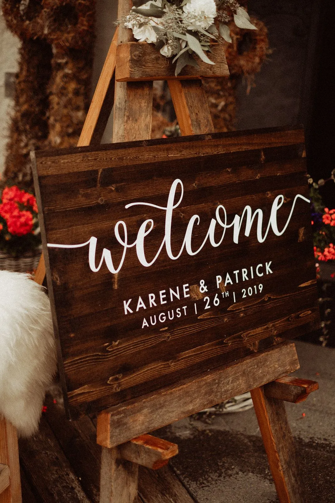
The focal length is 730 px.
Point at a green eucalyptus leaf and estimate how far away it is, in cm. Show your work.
Position in the image: (197, 49)
Edges: (186, 34), (210, 64)
Apparent size = sqrt((210 - 186)^2 + (64 - 34)^2) = 38 px
Actual size: about 11.2 cm
Depth = focal length * actual size / apparent size = 730 * 11.2 / 38 = 215.2 cm
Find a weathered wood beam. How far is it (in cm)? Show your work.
Position in the image: (194, 395)
Edges: (97, 434), (296, 354)
Apparent size = sqrt((296 - 97)^2 + (434 - 354)^2) = 214 px
Actual size: about 62.3 cm
Depth = focal length * actual size / apparent size = 730 * 62.3 / 214 = 212.5 cm
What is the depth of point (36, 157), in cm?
183.0
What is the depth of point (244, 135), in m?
2.254
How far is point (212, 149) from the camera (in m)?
2.168
